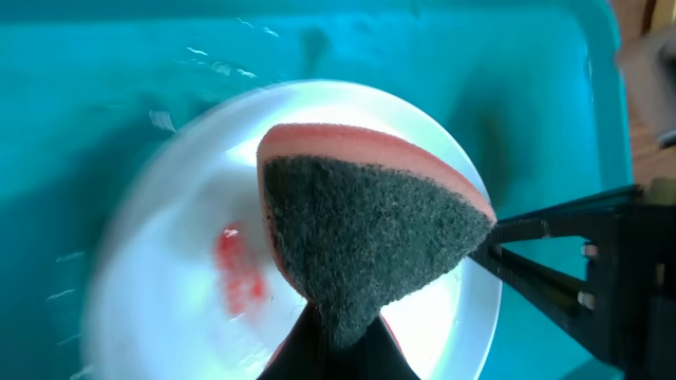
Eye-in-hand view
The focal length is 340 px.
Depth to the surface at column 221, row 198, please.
I'd say 6.1 inches.

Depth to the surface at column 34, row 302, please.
I'd say 5.3 inches.

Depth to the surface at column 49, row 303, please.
I'd say 5.3 inches.

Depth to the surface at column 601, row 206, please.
I'd say 5.8 inches.

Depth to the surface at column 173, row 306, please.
I'd say 6.0 inches.

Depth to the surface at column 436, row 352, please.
I'd say 7.8 inches.

